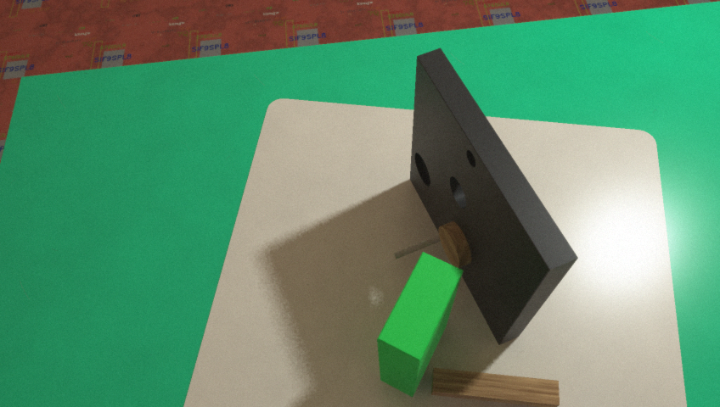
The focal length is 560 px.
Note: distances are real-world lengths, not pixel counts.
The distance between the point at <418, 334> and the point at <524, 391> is 15 cm.
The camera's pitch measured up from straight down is 28°.
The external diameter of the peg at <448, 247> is 4 cm.
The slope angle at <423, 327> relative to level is 0°.
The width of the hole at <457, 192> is 3 cm.
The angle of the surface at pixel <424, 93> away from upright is 0°.
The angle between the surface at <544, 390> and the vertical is 90°.
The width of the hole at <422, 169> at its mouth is 3 cm.
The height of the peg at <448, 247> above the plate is 1 cm.
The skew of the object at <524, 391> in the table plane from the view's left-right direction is 6°.
